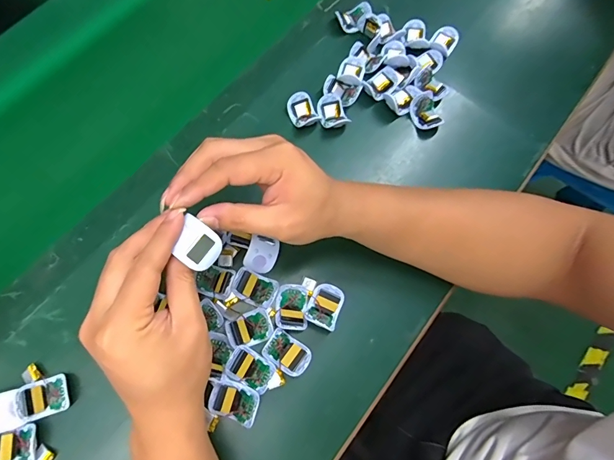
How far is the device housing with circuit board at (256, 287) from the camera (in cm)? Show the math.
Edge pixels: (234, 280), (274, 296)
Physical size ≈ 4.2 cm
Size in pixels = sqrt((274 - 234)^2 + (296 - 280)^2) = 43 px
Focal length ≈ 380 px
Distance from the camera = focal length * physical size / size in pixels = 380 * 4.2 / 43 = 37.1 cm
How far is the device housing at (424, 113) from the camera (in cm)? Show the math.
Edge pixels: (416, 96), (433, 129)
Physical size ≈ 4.4 cm
Size in pixels = sqrt((433 - 416)^2 + (129 - 96)^2) = 37 px
Distance from the camera = focal length * physical size / size in pixels = 380 * 4.4 / 37 = 45.2 cm
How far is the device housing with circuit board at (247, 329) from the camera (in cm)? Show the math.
Edge pixels: (229, 339), (271, 320)
Physical size ≈ 4.3 cm
Size in pixels = sqrt((271 - 229)^2 + (339 - 320)^2) = 46 px
Distance from the camera = focal length * physical size / size in pixels = 380 * 4.3 / 46 = 35.5 cm
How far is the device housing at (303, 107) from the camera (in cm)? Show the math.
Edge pixels: (293, 93), (309, 126)
Physical size ≈ 4.2 cm
Size in pixels = sqrt((309 - 293)^2 + (126 - 93)^2) = 37 px
Distance from the camera = focal length * physical size / size in pixels = 380 * 4.2 / 37 = 43.1 cm
